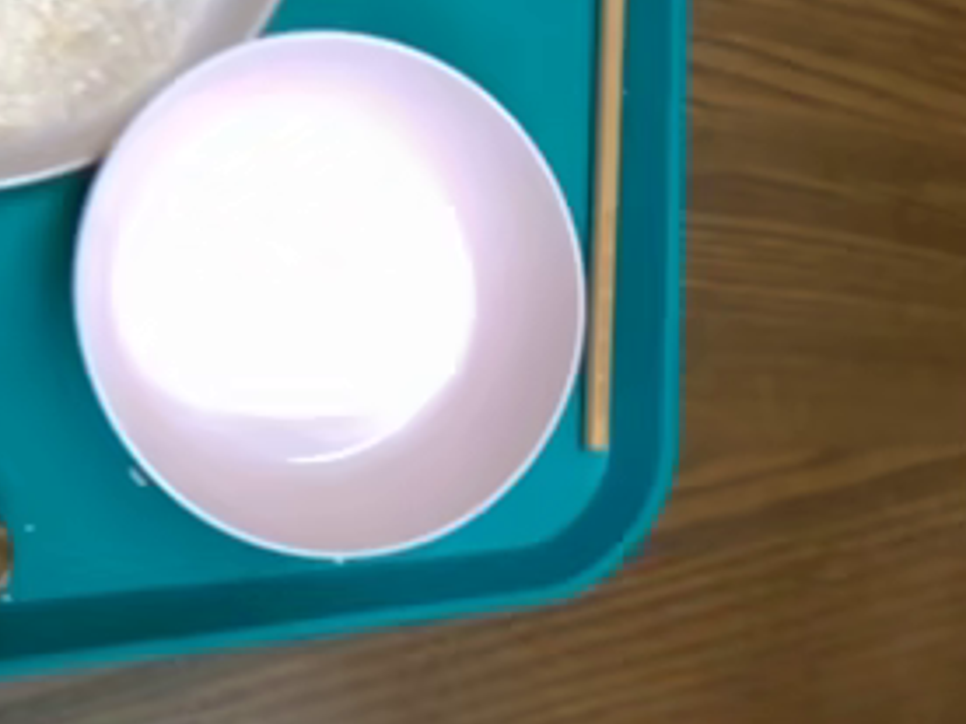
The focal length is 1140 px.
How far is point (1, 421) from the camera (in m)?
0.272
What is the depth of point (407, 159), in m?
0.284
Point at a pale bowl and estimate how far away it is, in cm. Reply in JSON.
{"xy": [330, 292], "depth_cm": 29.2}
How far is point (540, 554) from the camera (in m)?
0.348
